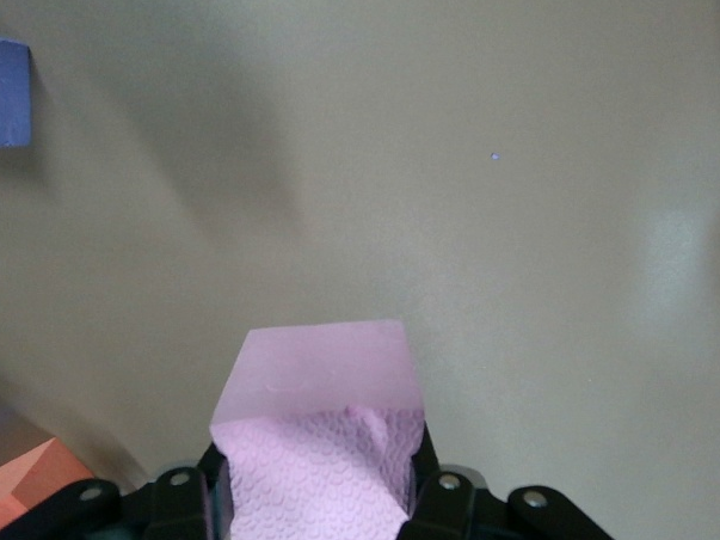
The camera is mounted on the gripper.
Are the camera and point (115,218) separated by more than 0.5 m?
No

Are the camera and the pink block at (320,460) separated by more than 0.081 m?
Yes

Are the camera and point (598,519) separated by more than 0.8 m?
No

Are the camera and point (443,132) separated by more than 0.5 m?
No

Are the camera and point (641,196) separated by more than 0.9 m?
No

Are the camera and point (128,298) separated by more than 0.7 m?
No

